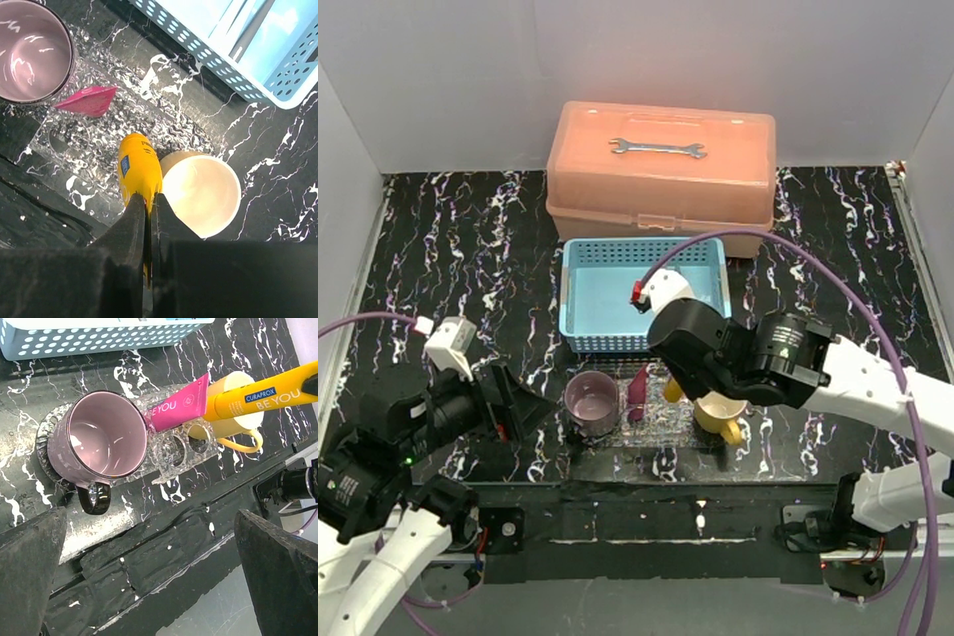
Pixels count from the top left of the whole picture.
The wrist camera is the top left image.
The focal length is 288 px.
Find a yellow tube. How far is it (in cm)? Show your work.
Pixel: (137, 165)
Edges: (118, 177), (161, 171)
Apparent size = sqrt((161 - 118)^2 + (177 - 171)^2) = 43 px
Physical size: about 2.8 cm
Depth = focal length * physical size / apparent size = 288 * 2.8 / 43 = 18.8 cm
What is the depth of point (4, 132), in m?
0.340
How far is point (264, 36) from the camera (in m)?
0.356
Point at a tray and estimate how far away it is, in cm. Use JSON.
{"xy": [100, 129], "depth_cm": 35.3}
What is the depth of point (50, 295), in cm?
3.0
